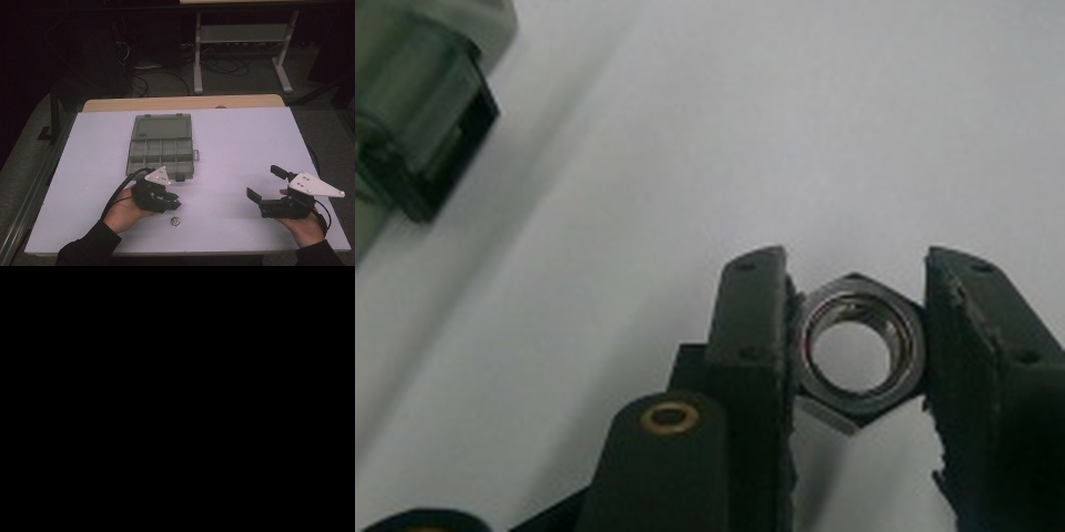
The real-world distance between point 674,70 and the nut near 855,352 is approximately 0.076 meters.
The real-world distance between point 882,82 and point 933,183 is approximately 0.028 meters.
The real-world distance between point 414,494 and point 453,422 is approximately 0.013 meters.
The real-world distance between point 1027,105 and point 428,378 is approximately 0.141 meters.
